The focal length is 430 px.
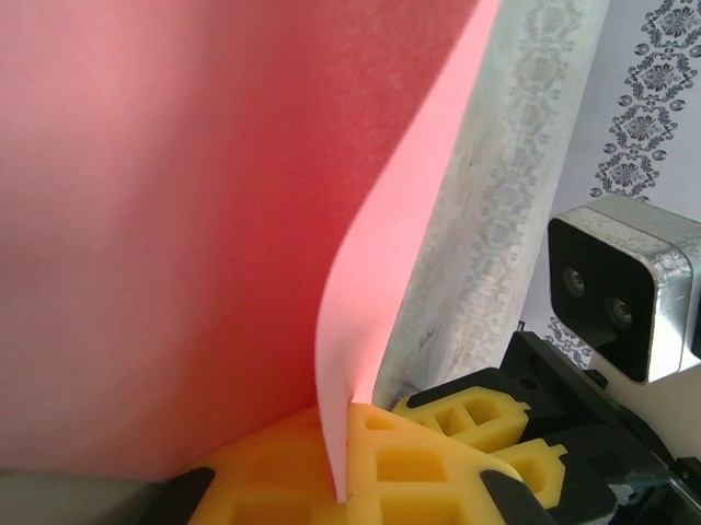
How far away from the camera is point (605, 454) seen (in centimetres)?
10.7

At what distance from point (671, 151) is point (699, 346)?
580 millimetres

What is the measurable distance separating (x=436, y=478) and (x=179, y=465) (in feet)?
0.133

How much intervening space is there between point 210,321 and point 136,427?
0.018 metres

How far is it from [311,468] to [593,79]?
652 millimetres

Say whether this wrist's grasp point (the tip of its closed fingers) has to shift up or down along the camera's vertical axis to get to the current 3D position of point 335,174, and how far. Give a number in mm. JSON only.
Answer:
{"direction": "up", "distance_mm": 50}

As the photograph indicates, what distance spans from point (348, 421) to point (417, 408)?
6.0 centimetres

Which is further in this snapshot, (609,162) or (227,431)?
(609,162)

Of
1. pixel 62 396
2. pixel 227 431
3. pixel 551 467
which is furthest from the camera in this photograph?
pixel 551 467

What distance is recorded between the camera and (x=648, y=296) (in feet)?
0.316

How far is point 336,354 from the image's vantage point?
8.0cm

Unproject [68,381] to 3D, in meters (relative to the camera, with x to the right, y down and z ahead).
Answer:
(-0.033, 0.014, 0.051)

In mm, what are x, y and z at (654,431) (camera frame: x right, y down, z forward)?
(91, 49, 125)

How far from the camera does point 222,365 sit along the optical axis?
0.228 feet

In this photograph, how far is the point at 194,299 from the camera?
0.063m

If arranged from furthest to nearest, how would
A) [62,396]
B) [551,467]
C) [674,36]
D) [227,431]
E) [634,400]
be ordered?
[674,36] → [634,400] → [551,467] → [227,431] → [62,396]

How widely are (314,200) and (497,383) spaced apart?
0.307 feet

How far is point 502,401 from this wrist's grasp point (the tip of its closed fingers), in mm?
57

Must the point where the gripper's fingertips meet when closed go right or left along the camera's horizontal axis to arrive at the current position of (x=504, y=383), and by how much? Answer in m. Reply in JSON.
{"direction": "right", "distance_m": 0.049}

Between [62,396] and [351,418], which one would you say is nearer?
[62,396]

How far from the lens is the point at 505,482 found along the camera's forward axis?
0.060m

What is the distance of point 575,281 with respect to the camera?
0.121 meters

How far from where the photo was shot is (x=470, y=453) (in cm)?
6.9

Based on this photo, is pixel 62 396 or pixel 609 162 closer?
pixel 62 396

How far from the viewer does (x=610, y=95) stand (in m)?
0.554

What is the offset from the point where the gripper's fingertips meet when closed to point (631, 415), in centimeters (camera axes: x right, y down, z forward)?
(8.4, 0.9, 3.1)

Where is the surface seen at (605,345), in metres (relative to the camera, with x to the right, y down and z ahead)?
(0.072, 0.022, 0.118)
